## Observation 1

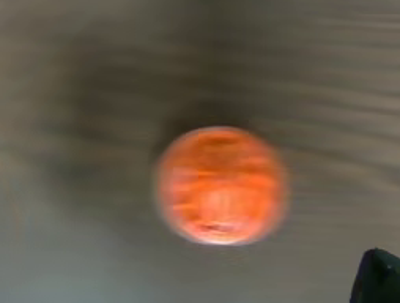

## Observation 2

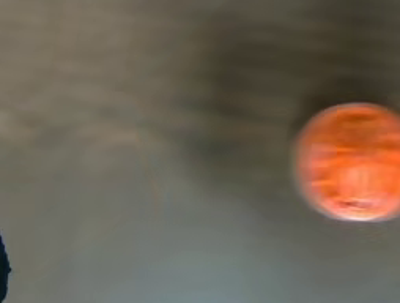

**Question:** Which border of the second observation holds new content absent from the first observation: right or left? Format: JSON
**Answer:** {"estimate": "left"}

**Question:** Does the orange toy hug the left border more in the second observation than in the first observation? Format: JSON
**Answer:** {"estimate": "no"}

